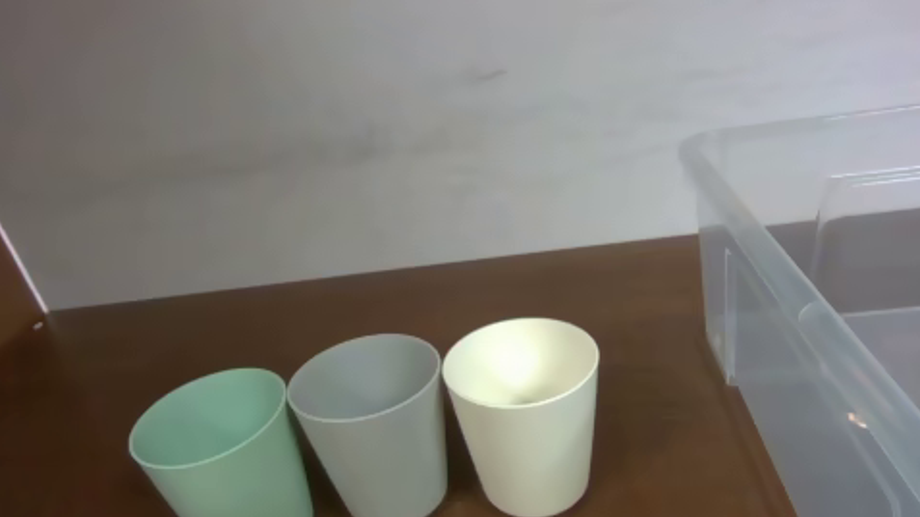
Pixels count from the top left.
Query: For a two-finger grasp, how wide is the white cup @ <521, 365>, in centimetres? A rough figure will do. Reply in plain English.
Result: I'd say 6 cm.
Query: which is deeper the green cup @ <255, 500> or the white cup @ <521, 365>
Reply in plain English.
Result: The white cup, by depth.
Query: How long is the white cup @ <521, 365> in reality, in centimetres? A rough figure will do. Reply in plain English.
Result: About 10 cm, I think.
